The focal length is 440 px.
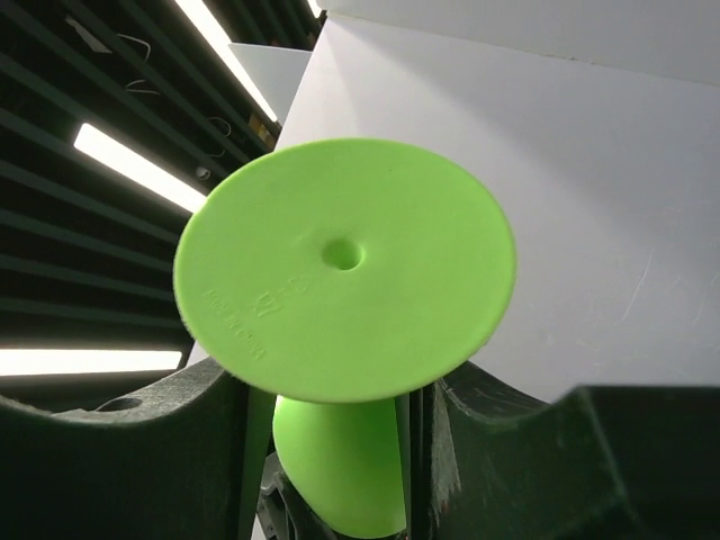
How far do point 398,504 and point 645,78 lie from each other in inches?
29.14

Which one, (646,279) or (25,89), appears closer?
(646,279)

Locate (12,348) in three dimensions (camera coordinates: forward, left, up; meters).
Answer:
(1.672, 1.330, -0.282)

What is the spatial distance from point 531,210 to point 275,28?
250.2 cm

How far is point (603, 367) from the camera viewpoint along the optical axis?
608 millimetres

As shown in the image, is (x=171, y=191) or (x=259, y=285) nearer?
(x=259, y=285)

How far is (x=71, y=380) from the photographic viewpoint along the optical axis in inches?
77.54

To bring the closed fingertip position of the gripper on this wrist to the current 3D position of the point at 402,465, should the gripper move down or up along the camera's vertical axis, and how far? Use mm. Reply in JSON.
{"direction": "down", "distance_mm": 45}

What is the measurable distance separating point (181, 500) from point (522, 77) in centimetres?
77.5

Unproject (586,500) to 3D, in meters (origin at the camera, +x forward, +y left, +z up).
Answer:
(0.037, -0.019, -0.019)

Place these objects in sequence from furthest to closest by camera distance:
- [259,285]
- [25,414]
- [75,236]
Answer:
1. [75,236]
2. [259,285]
3. [25,414]

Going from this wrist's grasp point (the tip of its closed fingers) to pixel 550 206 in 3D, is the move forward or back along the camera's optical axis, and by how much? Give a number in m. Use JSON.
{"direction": "forward", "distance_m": 0.508}

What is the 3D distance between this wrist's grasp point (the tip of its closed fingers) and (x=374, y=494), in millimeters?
68

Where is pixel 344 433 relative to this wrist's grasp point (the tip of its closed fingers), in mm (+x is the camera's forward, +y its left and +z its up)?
(2, -3, -38)

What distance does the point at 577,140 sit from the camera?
0.66m

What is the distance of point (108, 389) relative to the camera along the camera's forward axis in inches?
87.27

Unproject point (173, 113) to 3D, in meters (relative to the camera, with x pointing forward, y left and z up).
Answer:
(2.138, 0.910, 0.784)

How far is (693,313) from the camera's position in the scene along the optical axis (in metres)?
0.59

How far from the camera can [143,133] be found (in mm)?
2016

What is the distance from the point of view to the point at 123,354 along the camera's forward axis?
7.252ft

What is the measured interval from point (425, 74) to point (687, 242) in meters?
0.47

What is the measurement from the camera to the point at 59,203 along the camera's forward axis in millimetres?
1747

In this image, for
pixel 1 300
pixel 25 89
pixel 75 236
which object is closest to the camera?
pixel 25 89

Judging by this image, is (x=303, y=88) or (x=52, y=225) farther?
(x=52, y=225)

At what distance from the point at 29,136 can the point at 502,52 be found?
1582mm

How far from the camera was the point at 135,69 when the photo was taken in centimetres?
182.0

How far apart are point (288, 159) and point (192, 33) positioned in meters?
2.34
